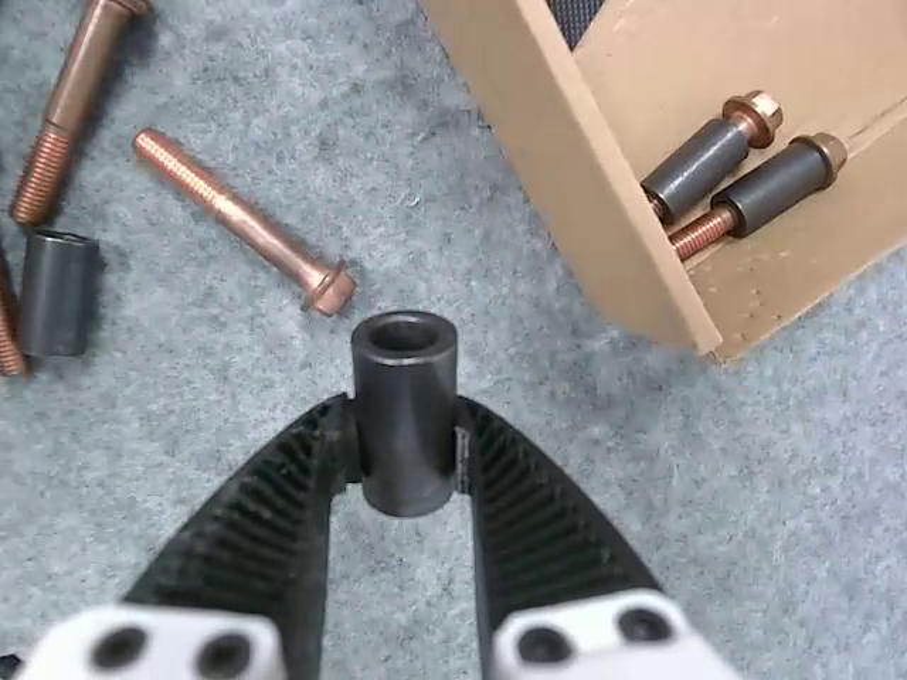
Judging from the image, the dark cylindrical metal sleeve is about 4.2 centimeters long.
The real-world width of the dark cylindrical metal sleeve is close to 1.9 centimeters.
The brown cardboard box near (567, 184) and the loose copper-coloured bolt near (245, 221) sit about 9.4 centimeters from each other.
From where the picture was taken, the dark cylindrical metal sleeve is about 11.5 centimeters away.
